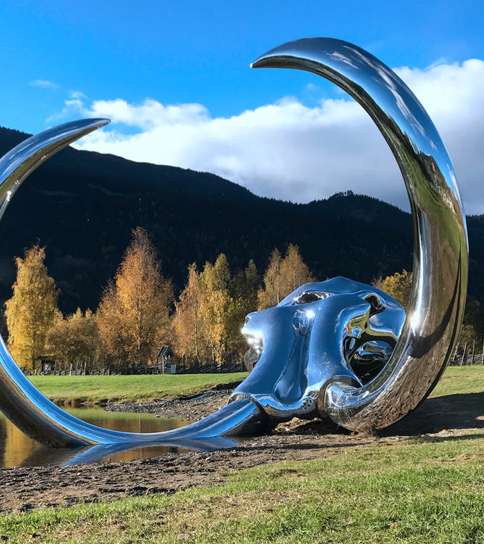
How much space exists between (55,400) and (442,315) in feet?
63.2

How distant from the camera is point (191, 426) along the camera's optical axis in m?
11.5

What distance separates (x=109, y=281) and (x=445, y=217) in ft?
151

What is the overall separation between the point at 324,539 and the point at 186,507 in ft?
5.24

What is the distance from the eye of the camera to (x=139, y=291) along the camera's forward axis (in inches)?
1562

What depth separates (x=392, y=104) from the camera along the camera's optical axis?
7973mm

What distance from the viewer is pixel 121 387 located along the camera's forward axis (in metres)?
26.3

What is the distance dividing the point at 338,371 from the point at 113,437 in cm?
422

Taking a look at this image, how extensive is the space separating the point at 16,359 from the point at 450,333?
34708 mm

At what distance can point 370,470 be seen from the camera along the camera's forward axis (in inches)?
287

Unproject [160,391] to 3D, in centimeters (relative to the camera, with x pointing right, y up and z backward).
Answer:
(-303, -443, -2402)

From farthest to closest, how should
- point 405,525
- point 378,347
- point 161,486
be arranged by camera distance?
1. point 378,347
2. point 161,486
3. point 405,525

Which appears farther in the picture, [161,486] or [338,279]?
[338,279]

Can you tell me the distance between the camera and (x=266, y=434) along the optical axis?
1226 cm

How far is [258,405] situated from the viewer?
12.2 metres

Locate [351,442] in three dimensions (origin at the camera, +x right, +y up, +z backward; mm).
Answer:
(1755, -2749, -10569)

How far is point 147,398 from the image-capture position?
2327 centimetres

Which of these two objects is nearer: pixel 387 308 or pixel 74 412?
pixel 387 308

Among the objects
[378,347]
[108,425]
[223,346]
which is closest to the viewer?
[378,347]

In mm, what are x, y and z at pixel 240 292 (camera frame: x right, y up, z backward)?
(-166, -1817, -56619)

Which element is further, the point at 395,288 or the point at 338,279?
the point at 395,288

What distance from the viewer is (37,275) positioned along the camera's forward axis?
39516mm

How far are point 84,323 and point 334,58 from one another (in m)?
50.5
